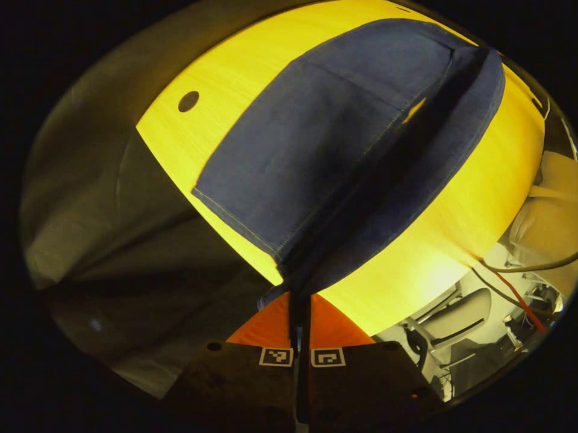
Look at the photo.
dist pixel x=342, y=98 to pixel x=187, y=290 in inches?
24.2
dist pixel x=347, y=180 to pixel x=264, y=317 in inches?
7.8
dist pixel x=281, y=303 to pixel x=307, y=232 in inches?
6.0
